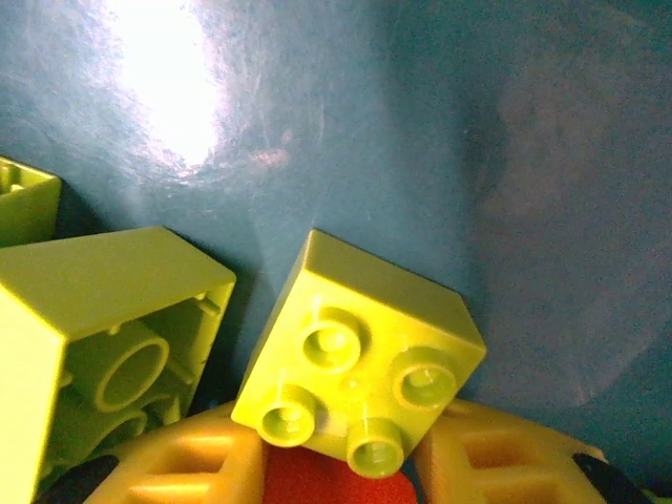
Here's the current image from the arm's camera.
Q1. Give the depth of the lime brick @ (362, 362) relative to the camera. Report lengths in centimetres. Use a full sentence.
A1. The range from the camera to the lime brick @ (362, 362) is 6.7 centimetres.

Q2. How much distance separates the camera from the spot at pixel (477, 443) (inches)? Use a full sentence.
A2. Measured from the camera, the spot at pixel (477, 443) is 2.8 inches away.

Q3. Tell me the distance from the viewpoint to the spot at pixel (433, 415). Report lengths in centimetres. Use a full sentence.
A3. The distance from the camera to the spot at pixel (433, 415) is 6.8 centimetres.

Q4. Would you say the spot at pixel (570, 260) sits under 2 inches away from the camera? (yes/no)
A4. no

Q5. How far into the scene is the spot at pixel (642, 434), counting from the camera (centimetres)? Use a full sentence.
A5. Seen from the camera, the spot at pixel (642, 434) lies at a depth of 9.5 centimetres.

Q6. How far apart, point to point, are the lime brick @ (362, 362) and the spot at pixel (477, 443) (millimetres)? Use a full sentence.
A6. Measured in 3D, the distance from the lime brick @ (362, 362) to the spot at pixel (477, 443) is 25 millimetres.

